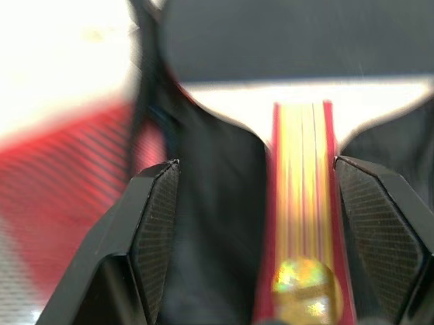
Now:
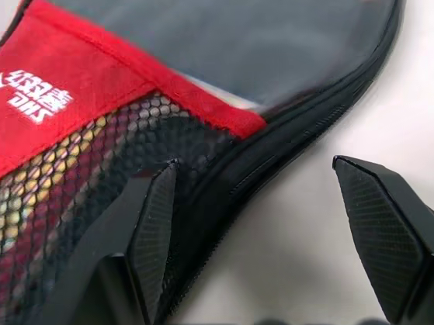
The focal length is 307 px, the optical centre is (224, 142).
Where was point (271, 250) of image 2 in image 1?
out of view
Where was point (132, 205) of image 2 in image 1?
on the gripper
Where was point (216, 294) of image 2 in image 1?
out of view
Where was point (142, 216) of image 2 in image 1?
on the gripper
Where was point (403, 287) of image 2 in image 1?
on the gripper
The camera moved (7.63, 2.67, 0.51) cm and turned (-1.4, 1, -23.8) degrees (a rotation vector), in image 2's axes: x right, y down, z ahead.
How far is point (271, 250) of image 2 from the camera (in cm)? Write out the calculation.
Match in image 1: out of view, so can't triangulate
Depth ≈ 11.2 cm
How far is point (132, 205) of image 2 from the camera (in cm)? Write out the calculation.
Match in image 1: it moves with the camera, so can't triangulate
Depth ≈ 7.1 cm
